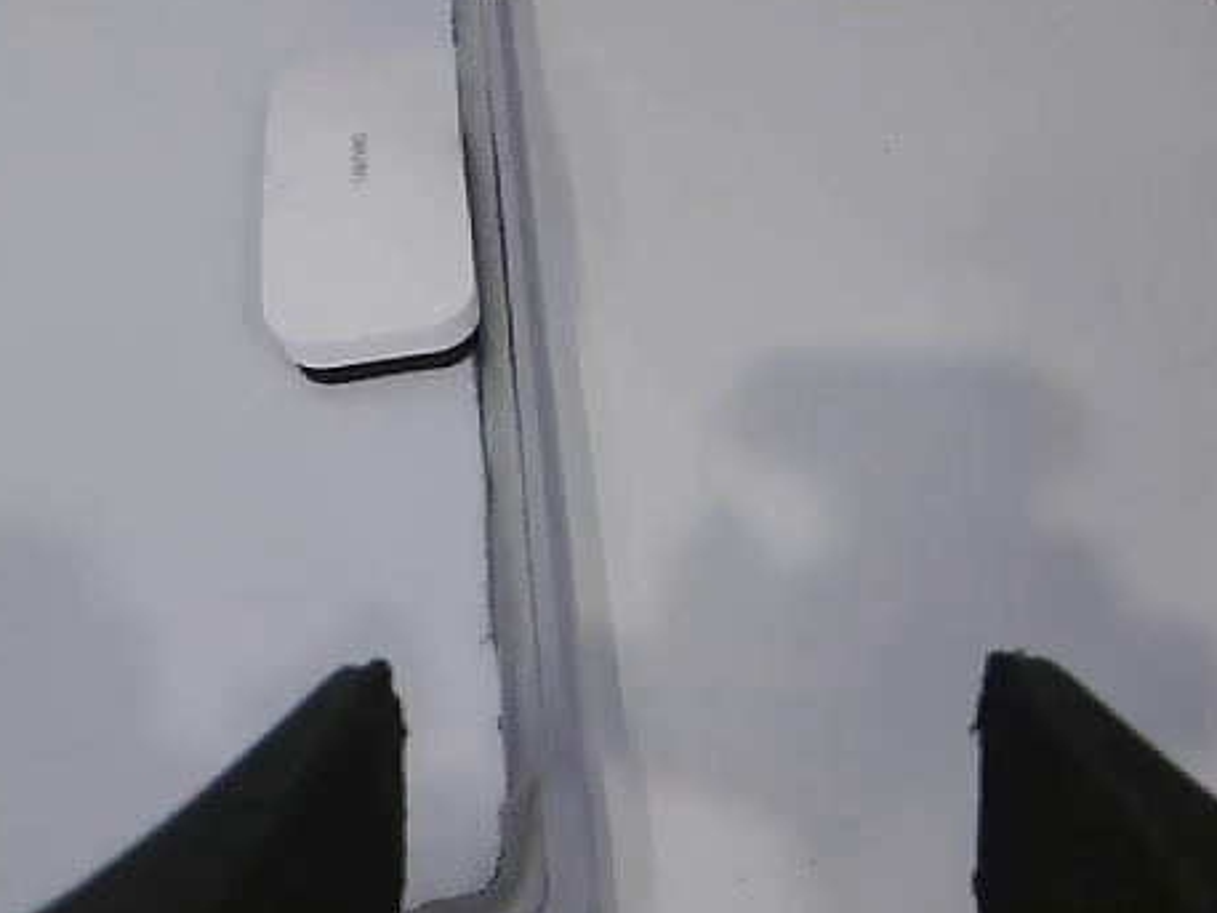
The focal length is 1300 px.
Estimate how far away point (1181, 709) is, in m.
0.322
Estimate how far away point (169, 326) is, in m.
0.408
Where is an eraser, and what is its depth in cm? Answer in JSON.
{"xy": [366, 211], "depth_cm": 39.1}
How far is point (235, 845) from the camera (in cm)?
8.6
